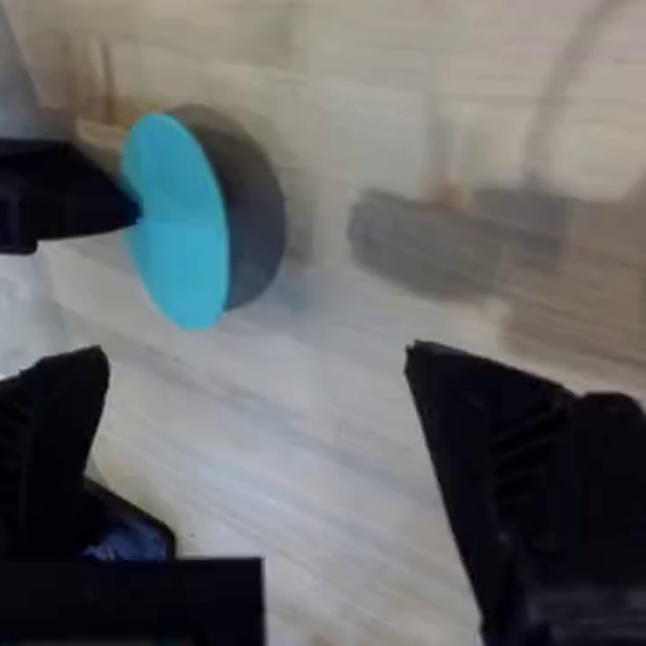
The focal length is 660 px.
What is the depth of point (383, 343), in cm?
32.6
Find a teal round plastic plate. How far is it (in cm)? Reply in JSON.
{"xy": [178, 235], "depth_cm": 34.5}
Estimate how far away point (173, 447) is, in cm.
45.2
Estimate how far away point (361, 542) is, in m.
0.383
